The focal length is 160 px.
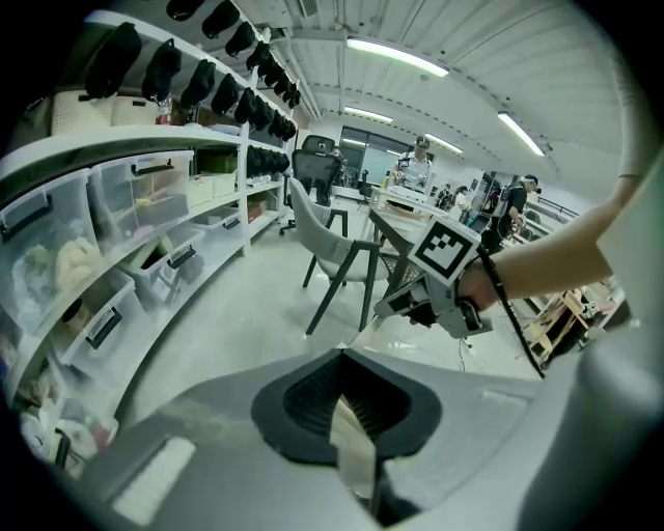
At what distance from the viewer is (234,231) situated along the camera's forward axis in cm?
109.7

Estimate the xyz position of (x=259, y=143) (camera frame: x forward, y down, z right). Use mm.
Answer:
(1106, -1108, -667)

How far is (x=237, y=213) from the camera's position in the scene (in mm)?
1037

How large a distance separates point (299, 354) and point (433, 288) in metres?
0.803

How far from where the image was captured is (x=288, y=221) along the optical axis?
2.102 meters

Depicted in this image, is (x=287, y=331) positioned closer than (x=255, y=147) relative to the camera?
Yes

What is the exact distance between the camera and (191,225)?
746 mm

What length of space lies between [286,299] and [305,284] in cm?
19.4

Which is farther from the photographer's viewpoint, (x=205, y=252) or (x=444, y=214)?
(x=444, y=214)

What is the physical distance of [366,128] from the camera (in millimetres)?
3381

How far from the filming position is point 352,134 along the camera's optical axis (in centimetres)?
353.8

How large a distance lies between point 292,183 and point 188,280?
0.800 meters

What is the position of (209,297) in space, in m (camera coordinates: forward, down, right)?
(0.926, 0.213, -0.888)

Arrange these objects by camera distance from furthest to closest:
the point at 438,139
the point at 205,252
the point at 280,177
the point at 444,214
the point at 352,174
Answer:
the point at 352,174
the point at 438,139
the point at 280,177
the point at 444,214
the point at 205,252

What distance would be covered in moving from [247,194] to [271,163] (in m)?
0.435

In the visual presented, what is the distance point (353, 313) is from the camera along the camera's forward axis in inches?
42.81

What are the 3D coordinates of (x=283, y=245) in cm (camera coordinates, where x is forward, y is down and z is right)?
(170.8, -24.8, -57.3)

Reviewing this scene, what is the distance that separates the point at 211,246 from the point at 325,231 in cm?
82.5

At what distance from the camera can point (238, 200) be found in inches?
43.50

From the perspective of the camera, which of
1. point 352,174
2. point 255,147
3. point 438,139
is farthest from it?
point 352,174

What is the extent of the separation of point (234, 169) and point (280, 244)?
0.906 m

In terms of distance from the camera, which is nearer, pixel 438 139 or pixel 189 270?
pixel 189 270

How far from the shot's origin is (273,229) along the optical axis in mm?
1993
